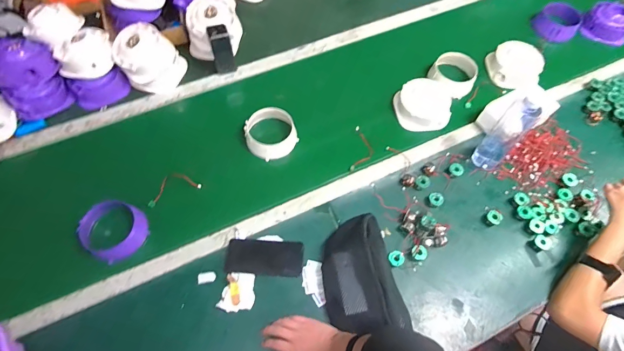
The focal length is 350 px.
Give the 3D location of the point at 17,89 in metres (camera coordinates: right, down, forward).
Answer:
(-0.675, -0.197, 0.796)

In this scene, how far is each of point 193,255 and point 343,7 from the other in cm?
86.9

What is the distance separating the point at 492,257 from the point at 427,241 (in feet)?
0.46

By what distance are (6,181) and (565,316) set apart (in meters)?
1.23

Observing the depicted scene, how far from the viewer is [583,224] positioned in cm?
75.3

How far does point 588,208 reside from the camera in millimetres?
764

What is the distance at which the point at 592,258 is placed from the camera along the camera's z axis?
2.232ft

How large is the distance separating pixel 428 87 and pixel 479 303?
1.706 feet

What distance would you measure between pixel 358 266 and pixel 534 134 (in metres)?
0.57

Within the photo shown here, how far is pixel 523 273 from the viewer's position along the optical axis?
0.72 m

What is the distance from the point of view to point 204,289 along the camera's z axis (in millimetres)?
697

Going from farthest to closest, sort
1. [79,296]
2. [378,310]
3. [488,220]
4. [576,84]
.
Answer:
1. [576,84]
2. [488,220]
3. [79,296]
4. [378,310]

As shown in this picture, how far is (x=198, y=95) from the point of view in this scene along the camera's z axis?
3.026ft

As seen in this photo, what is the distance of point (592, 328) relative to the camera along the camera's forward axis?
63.3 cm

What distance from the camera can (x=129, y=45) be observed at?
0.83m

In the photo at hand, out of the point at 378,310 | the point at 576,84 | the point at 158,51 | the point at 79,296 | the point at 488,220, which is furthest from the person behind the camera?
the point at 576,84

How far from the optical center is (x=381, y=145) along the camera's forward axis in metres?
0.87

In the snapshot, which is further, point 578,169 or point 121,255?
point 578,169

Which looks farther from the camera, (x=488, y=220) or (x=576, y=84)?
(x=576, y=84)

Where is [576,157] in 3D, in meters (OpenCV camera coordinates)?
(0.636, -0.042, 0.837)

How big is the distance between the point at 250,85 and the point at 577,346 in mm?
1019

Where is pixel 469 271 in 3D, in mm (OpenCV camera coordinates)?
(330, 200, 726)
